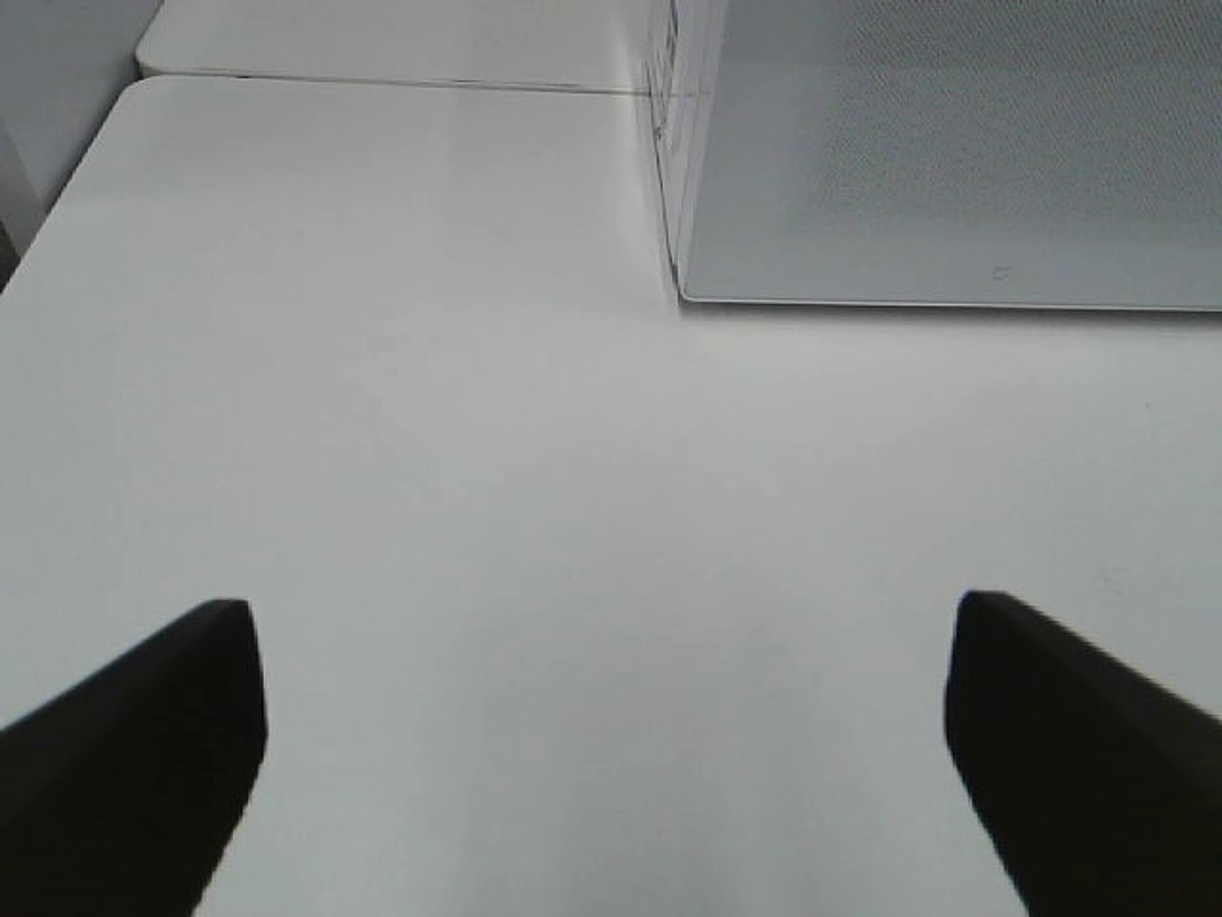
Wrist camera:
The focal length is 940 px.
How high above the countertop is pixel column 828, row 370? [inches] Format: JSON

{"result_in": 0.0}

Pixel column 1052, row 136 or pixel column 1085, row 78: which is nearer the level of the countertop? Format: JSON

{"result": "pixel column 1052, row 136"}

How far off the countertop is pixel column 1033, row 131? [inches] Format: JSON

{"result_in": 5.0}

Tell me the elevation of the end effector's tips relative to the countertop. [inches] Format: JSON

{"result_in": 9.8}

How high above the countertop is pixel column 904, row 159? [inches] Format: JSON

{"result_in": 4.4}

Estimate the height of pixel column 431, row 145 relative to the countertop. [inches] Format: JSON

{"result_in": 0.0}

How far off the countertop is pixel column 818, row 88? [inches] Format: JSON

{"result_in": 5.8}

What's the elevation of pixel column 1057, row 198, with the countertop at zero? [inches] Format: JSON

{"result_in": 3.5}

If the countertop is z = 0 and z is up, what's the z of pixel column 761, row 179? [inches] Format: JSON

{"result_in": 4.0}

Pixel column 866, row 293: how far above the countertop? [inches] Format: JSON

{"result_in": 1.0}

